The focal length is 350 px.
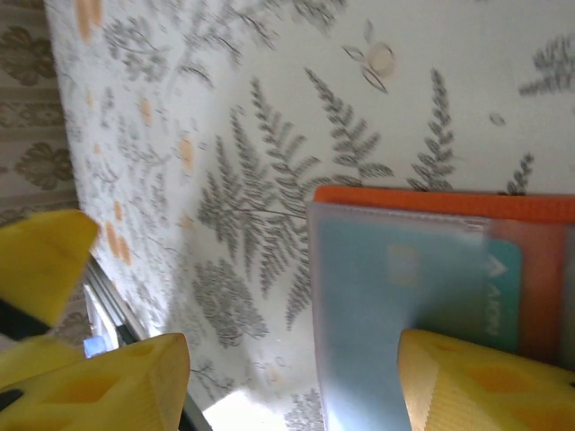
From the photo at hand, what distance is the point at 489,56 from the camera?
0.240 ft

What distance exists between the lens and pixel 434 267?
0.285 feet

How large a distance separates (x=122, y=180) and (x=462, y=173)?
27.5cm

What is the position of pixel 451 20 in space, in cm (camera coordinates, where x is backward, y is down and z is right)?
(-7.7, -4.3, 3.6)

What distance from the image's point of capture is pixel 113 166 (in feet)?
0.99

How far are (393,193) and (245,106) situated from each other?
7.5cm

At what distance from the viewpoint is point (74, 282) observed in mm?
177

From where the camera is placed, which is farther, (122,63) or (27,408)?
(122,63)

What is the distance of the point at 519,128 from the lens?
7.2 centimetres

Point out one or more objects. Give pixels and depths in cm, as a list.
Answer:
- teal card [490,286]: 7.8 cm

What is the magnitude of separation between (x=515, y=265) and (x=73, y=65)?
402mm

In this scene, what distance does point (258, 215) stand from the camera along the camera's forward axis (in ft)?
0.49

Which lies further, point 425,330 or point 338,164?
point 338,164

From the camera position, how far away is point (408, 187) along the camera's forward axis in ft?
0.31

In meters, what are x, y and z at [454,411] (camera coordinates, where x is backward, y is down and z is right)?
(-0.064, 0.037, 0.030)

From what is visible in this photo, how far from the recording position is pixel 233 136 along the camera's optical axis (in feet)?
0.50

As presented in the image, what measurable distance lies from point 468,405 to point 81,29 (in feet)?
1.20

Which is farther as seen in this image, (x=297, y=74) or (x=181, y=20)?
(x=181, y=20)
